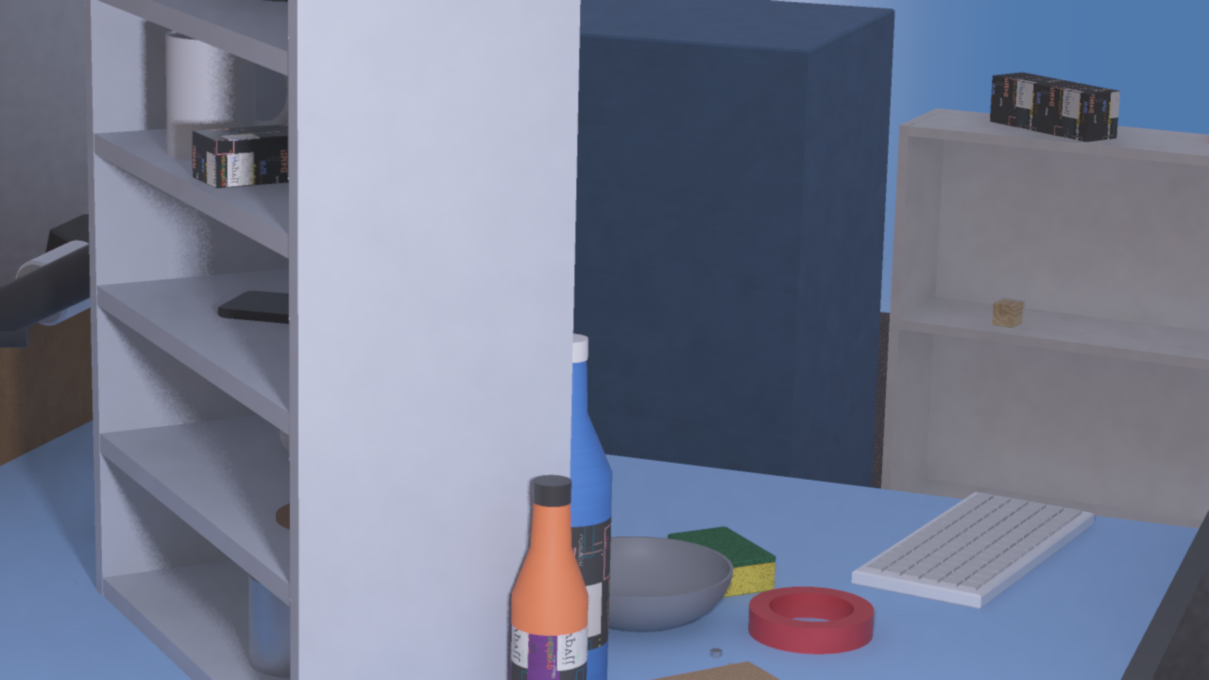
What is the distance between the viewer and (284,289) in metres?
2.544

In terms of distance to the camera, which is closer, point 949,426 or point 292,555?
point 292,555

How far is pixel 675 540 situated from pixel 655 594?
0.179 ft

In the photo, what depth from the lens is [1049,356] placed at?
4.471 meters

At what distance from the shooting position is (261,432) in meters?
2.592

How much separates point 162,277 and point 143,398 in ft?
0.368

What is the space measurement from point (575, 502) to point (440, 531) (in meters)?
0.172

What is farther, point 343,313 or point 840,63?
point 840,63

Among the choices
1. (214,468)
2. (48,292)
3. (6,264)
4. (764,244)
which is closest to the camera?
(214,468)

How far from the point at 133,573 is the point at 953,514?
2.677ft

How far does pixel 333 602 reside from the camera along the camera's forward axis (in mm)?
2188

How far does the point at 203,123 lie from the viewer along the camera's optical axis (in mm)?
2388

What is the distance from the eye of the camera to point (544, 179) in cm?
219.0

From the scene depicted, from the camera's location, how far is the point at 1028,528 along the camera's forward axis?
2.819 m

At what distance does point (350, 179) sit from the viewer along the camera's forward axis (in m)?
2.113

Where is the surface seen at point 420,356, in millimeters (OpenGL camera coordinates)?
(-140, -13, -2175)

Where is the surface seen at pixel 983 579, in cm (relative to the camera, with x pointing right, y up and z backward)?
(35.3, -22.3, -266.6)
